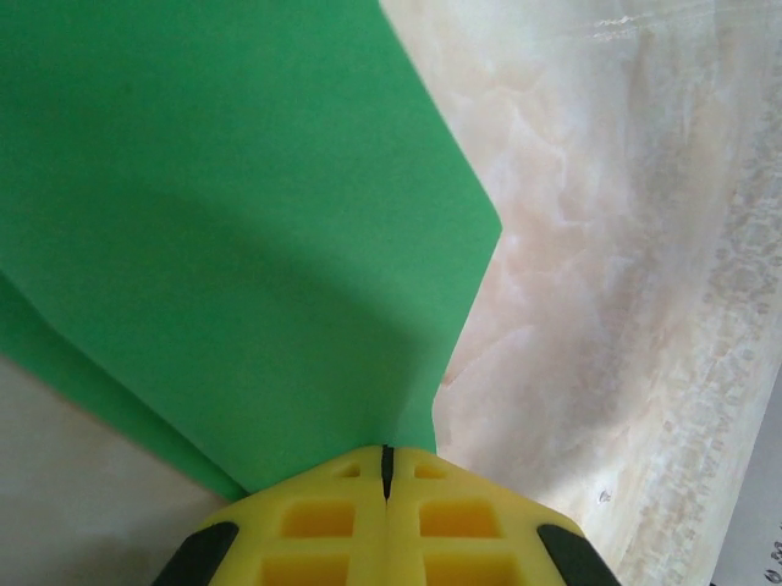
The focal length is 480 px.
Operator: Looking at the image, how far left or right of the fingertips is the green sheet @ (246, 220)? Reply in plain English.
Robot: Just about 1.9 centimetres left.
Operator: To aim straight at the green sheet, how far up or down in the gripper's frame should the gripper travel? Reply in plain English.
Robot: You need 5.3 centimetres up.
Operator: How far off is the green sheet from whoever took this picture? Reply in plain English.
Robot: Looks like 6.4 centimetres.
